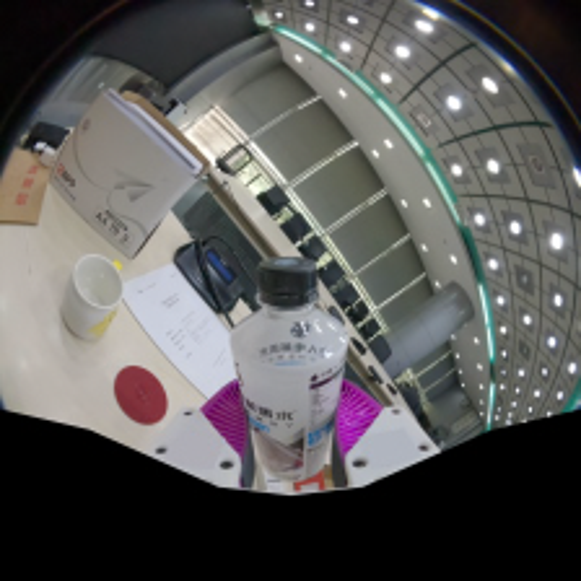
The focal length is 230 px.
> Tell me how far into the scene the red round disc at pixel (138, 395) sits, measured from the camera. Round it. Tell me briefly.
The red round disc at pixel (138, 395) sits about 24 cm away.
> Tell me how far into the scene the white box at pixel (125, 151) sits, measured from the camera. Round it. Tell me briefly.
The white box at pixel (125, 151) sits about 23 cm away.
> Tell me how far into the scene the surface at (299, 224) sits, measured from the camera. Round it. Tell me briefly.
The surface at (299, 224) sits about 465 cm away.
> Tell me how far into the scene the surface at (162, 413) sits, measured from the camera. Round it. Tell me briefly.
The surface at (162, 413) sits about 25 cm away.
